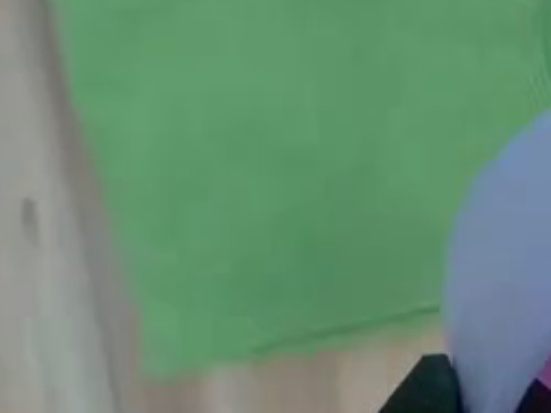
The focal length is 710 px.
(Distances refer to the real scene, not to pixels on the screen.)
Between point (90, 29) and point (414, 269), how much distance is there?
0.127 m

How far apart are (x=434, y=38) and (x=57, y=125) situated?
0.132 meters

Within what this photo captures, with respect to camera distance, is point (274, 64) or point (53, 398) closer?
point (274, 64)

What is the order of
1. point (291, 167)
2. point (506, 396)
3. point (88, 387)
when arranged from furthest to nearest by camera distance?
point (88, 387)
point (291, 167)
point (506, 396)

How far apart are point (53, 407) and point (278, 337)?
9.1cm

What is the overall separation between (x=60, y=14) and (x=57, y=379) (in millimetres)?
127

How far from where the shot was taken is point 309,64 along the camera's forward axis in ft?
0.756

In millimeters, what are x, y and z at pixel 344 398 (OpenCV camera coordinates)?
(25, 68, 247)

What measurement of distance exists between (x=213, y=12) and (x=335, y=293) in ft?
0.318

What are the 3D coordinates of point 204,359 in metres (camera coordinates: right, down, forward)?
(-0.024, 0.054, 0.255)

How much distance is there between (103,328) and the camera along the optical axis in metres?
0.260

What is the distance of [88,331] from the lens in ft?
0.857

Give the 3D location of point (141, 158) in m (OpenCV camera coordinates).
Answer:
(-0.042, -0.015, 0.239)

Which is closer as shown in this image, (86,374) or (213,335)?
(213,335)

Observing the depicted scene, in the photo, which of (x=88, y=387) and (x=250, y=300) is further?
(x=88, y=387)

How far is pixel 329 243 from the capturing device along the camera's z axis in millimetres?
229

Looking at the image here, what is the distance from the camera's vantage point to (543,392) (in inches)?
3.25

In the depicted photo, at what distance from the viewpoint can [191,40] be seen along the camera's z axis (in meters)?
0.234

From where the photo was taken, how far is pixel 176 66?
23.5 centimetres

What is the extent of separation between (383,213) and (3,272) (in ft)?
0.446

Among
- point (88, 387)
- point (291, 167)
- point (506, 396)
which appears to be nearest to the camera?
point (506, 396)

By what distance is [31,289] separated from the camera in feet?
0.866

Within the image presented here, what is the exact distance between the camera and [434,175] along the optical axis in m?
0.226
